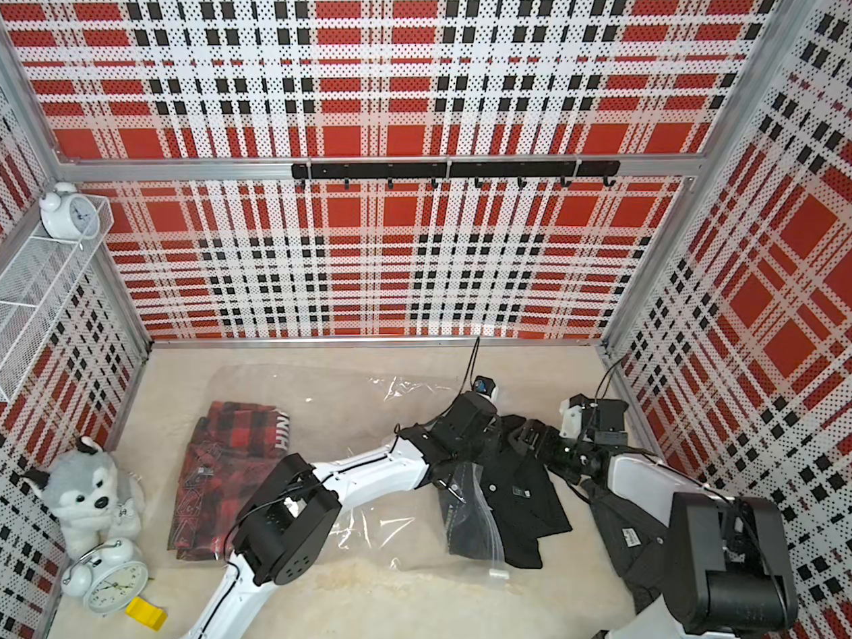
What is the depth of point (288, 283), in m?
1.169
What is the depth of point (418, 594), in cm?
84.7
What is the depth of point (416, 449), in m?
0.695
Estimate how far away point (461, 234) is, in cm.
106.2
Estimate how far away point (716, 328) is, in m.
0.924
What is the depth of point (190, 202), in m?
0.987
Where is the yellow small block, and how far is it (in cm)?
(143, 611), 81.5 cm
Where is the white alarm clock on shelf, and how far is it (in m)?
(66, 213), 0.813 m
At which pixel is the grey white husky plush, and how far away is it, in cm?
(95, 501), 78.2 cm
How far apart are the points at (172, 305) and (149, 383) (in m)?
0.196
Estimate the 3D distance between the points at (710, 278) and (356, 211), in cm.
69.5
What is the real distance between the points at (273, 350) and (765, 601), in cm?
105.4
